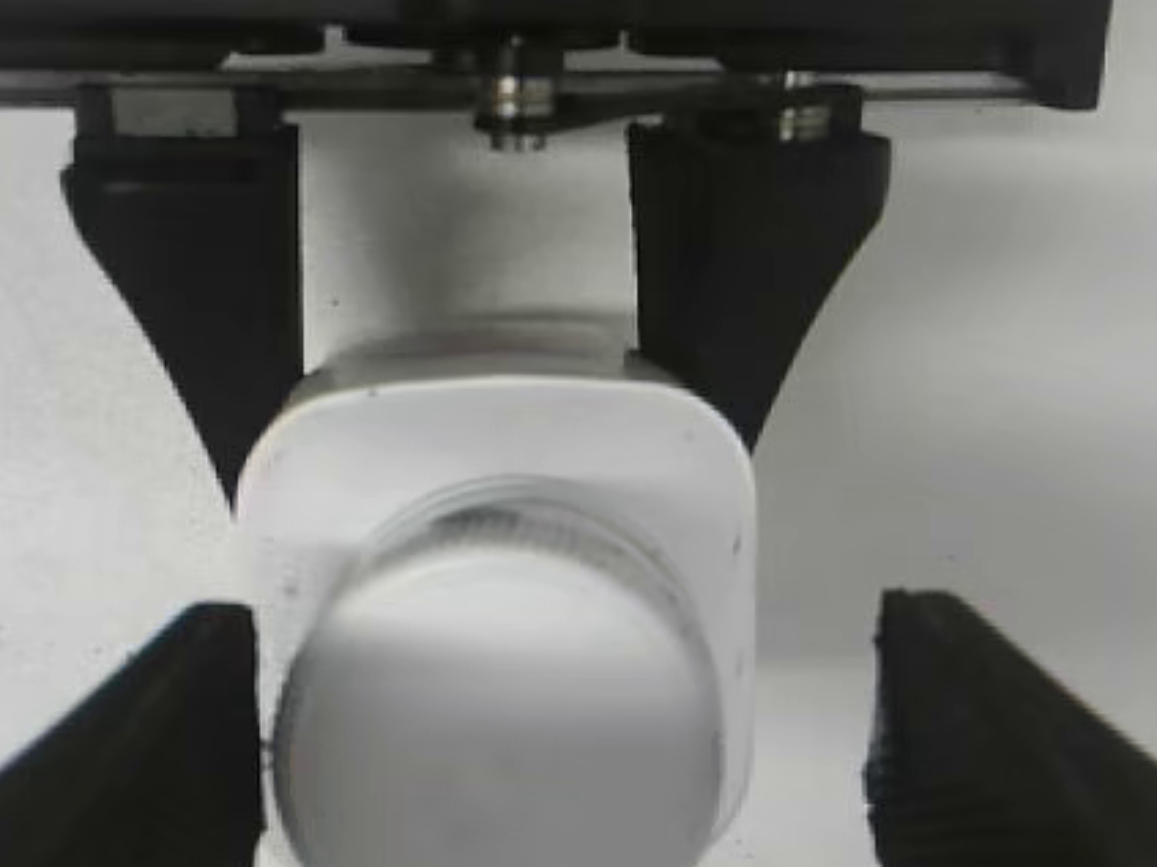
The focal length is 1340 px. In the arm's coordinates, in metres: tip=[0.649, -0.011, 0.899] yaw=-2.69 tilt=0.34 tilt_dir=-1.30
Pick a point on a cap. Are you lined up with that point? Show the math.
Cap: at (499, 758)
Spot straight below the gripper: (572, 698)
Offset right in the picture ≈ -0.007 m
Offset up in the picture ≈ -0.002 m
Picture right, in the arm's axes = (cos(yaw), sin(yaw)) = (cos(-2.69), sin(-2.69)) = (-0.900, -0.436)
Picture up, in the arm's axes = (-sin(yaw), cos(yaw)) = (0.436, -0.900)
Move = offset right · picture right + offset up · picture up = -0.007 · (-0.900, -0.436) + (-0.002) · (0.436, -0.900) = (0.005, 0.005) m
Goal = tip + move = (0.649, -0.011) + (0.005, 0.005) = (0.654, -0.006) m
Distance to move = √(0.005² + 0.005²) = 0.007 m
Lined up (within 0.02 m)? 0.007 < 0.02, so yes
